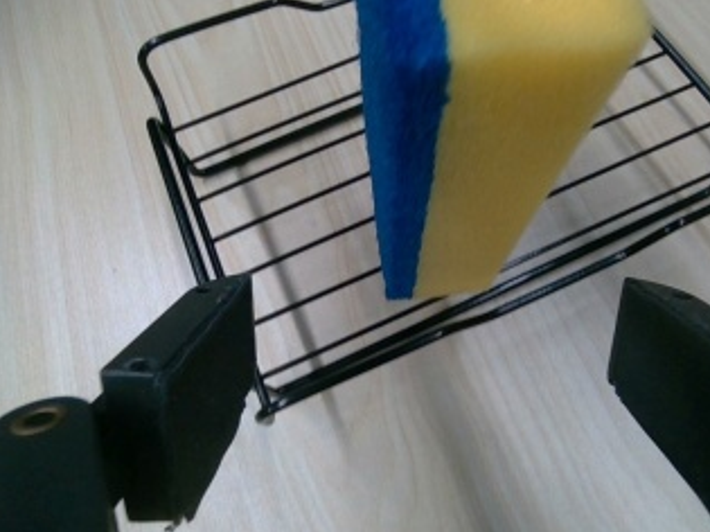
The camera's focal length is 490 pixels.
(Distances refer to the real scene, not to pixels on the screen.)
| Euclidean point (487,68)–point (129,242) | 19.9 centimetres |
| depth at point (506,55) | 6.1 centimetres |
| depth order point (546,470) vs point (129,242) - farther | point (129,242) |
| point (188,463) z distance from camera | 7.2 centimetres |
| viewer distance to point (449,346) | 18.8 centimetres |
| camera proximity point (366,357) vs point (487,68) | point (487,68) |
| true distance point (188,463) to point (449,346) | 13.1 centimetres |
